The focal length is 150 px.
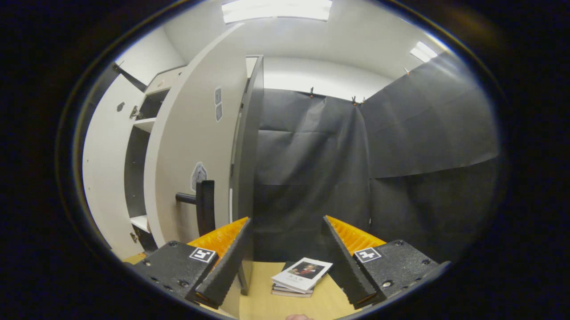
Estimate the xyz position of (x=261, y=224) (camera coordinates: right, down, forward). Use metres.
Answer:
(-0.151, 0.441, 0.818)

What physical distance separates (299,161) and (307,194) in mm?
239

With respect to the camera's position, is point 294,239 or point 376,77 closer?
point 294,239

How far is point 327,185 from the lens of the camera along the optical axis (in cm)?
87.3

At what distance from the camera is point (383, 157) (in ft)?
2.403

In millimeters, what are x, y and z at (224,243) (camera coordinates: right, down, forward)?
(-49, 72, 89)

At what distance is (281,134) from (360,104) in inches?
27.19

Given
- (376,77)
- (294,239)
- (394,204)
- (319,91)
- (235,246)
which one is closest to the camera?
(235,246)

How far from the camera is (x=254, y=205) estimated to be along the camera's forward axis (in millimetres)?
831

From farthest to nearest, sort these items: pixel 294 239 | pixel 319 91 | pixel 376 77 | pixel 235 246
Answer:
pixel 376 77, pixel 319 91, pixel 294 239, pixel 235 246

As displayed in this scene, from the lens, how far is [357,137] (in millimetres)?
896

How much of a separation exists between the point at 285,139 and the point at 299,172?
0.837ft

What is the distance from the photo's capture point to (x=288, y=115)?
92.8 cm

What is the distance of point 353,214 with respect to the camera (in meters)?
0.816

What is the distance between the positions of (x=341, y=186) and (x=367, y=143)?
380 millimetres

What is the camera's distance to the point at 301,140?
0.898 m

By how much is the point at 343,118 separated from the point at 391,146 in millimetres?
429

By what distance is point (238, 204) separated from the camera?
311mm

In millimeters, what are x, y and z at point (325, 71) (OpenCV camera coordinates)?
(450, -1178, 1244)

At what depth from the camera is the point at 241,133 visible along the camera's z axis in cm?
33.1

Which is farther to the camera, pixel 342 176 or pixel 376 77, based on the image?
pixel 376 77

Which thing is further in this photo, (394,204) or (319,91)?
(319,91)

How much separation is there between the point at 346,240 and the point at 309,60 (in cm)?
196.4
